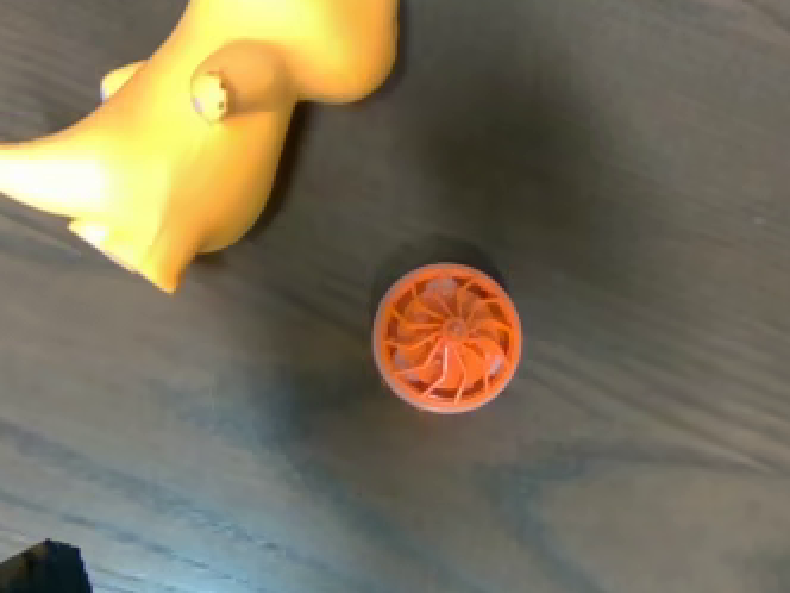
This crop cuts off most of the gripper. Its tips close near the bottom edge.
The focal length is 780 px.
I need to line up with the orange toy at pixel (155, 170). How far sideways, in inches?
3.3in left
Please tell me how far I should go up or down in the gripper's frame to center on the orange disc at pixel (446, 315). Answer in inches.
1.7in down
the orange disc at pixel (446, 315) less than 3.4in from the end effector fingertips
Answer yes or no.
no
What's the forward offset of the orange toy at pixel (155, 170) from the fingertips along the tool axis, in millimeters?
149mm
